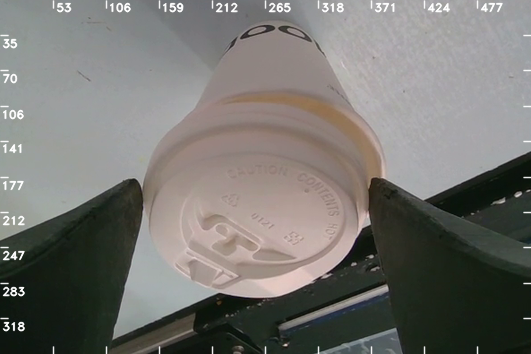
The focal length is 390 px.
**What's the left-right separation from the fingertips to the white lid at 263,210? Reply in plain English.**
0.003 m to the right to line up with the white lid at 263,210.

